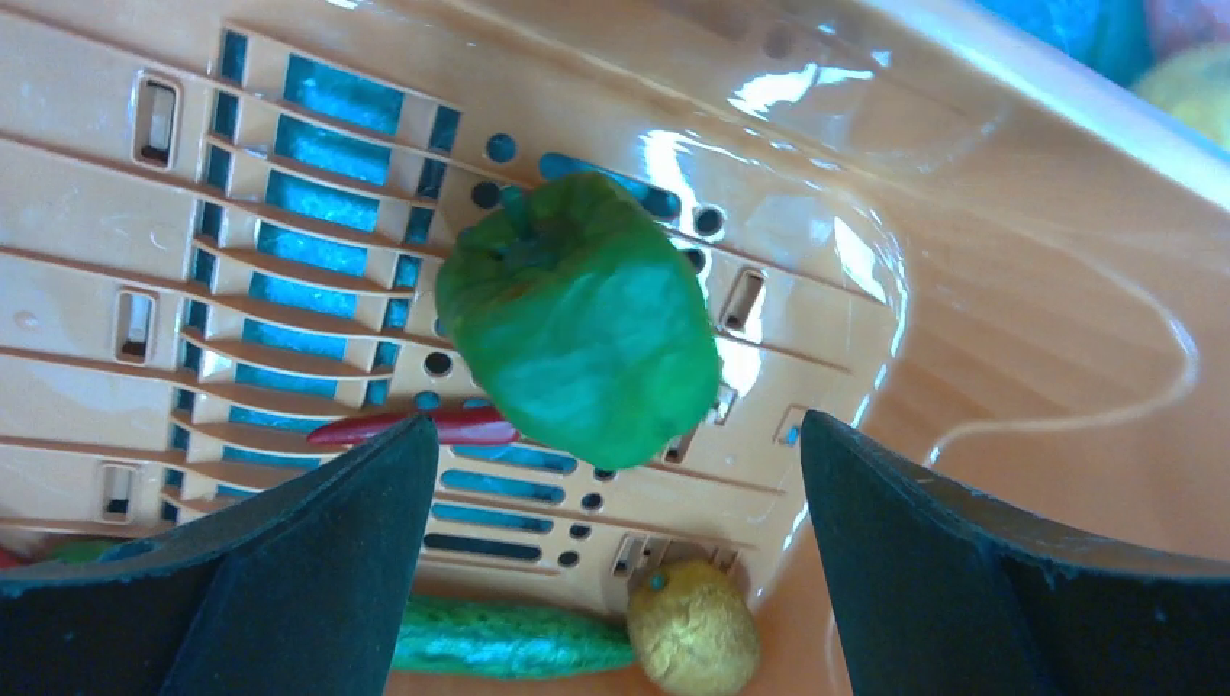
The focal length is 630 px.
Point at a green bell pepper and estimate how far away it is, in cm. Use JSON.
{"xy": [570, 297], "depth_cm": 15.2}
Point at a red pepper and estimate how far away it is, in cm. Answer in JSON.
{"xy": [467, 427], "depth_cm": 22.4}
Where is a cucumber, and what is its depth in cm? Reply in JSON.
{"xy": [476, 638], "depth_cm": 24.8}
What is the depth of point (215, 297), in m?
0.20
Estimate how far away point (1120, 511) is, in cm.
17.9
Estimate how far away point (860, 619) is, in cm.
11.2
